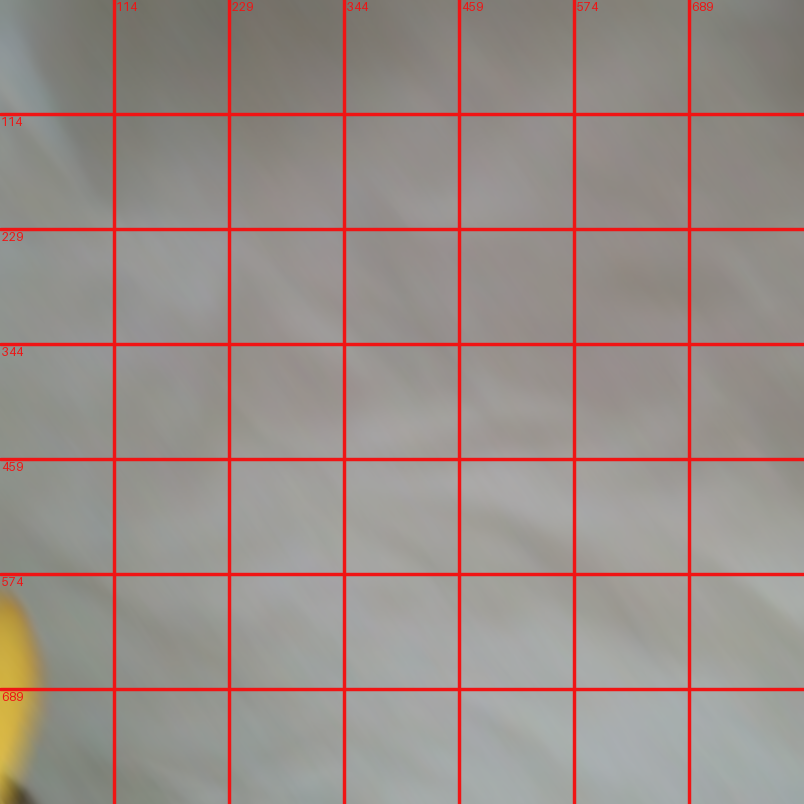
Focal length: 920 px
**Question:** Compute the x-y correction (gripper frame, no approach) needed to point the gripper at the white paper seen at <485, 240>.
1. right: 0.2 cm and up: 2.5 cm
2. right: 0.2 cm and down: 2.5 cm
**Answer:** 1

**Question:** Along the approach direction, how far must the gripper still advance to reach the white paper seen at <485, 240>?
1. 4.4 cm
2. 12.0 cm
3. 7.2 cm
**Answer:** 1

